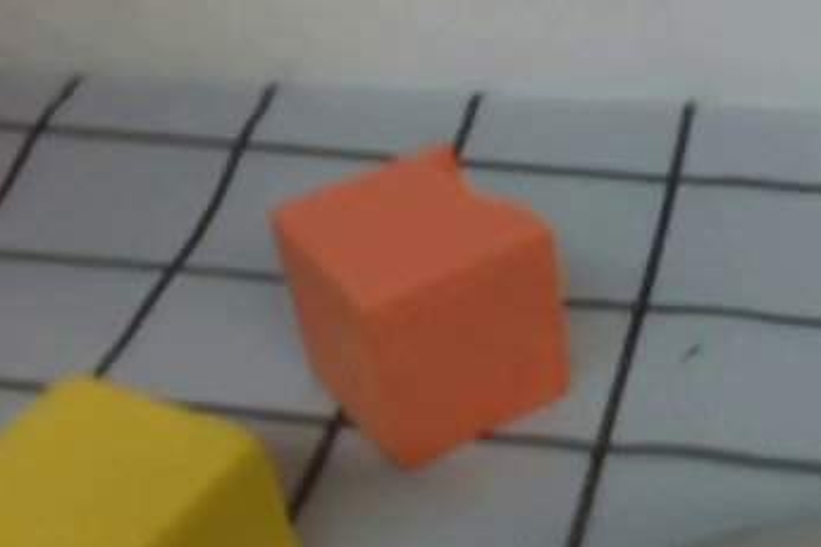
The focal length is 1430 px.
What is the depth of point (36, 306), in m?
0.286
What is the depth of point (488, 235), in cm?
23.8
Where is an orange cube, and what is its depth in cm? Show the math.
Location: (426, 285)
Endpoints: (380, 168), (481, 431)
Size in pixels = √((481 - 380)² + (431 - 168)²) = 282 px
Real size ≈ 4.9 cm
Distance = focal length × real size / size in pixels = 1430 × 4.9 / 282 = 24.8 cm
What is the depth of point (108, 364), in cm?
27.4
